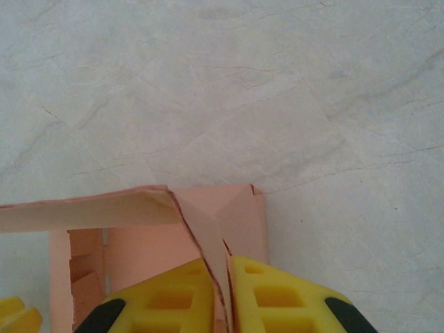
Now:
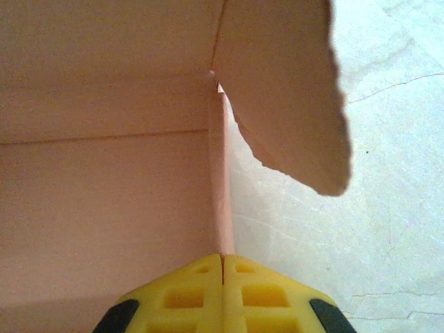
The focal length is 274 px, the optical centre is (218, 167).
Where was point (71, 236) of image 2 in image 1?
[124, 258]
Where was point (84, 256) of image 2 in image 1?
[132, 270]
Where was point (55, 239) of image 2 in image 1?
[116, 259]
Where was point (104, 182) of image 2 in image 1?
[141, 228]
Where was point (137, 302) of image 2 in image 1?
on the gripper
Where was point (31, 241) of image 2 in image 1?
[104, 259]
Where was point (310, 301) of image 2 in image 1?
on the gripper
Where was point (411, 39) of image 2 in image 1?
[343, 140]
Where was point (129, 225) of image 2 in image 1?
[155, 255]
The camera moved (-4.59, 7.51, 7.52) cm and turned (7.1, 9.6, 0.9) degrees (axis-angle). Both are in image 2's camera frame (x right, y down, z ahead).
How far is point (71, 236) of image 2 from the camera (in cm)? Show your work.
Match in image 1: (124, 258)
Lens distortion: small
With the camera's turn undone = (124, 258) rotated by (-7.1, -9.6, -0.9) degrees = (64, 309)
Parallax in y = 309 − 236 = 73 px
Pixels from centre = 309 − 167 = 142 px
Depth = (focal length × move down − pixels from centre × move ahead) / parallax = (274 × 7.51 − 142 × 7.52) / 73 = (2057.74 − 1067.84) / 73 = 989.9 / 73 = 13.6 cm
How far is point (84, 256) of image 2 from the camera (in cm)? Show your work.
Match in image 1: (132, 270)
Lens distortion: small
With the camera's turn undone = (132, 270) rotated by (-7.1, -9.6, -0.9) degrees = (73, 322)
Parallax in y = 322 − 256 = 66 px
Pixels from centre = 322 − 167 = 155 px
Depth = (focal length × move down − pixels from centre × move ahead) / parallax = (274 × 7.51 − 155 × 7.52) / 66 = (2057.74 − 1165.6) / 66 = 892.14 / 66 = 13.5 cm
